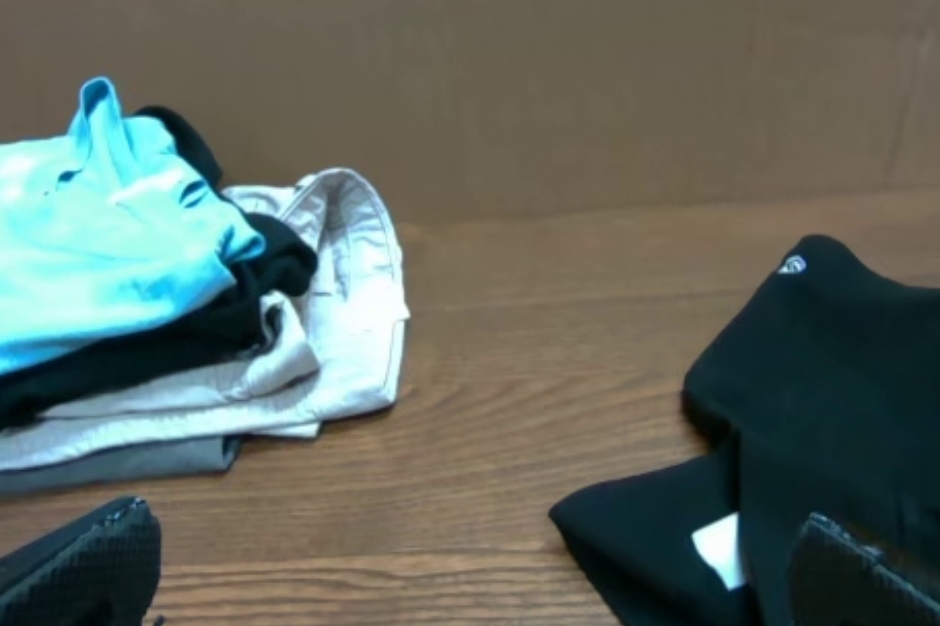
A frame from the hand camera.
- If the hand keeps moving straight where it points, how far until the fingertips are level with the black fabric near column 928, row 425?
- approximately 20.8 centimetres
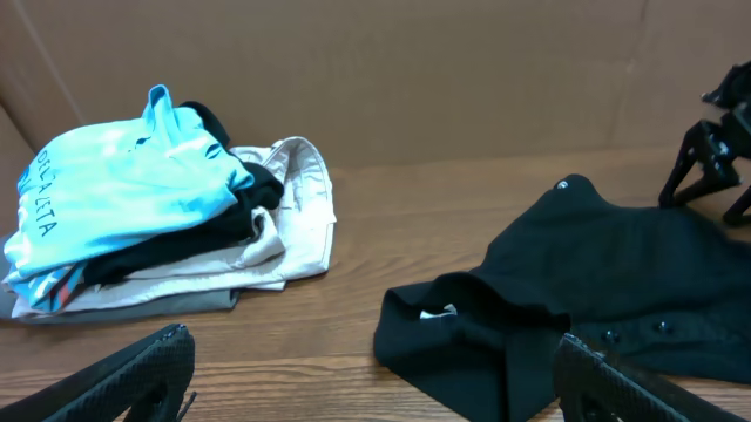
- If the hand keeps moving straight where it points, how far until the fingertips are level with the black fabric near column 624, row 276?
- approximately 21.6 centimetres
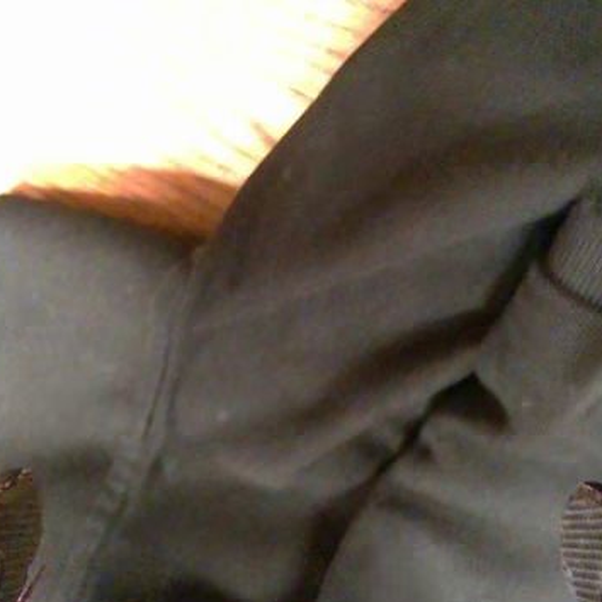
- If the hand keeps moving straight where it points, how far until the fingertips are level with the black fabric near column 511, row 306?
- approximately 5.1 centimetres
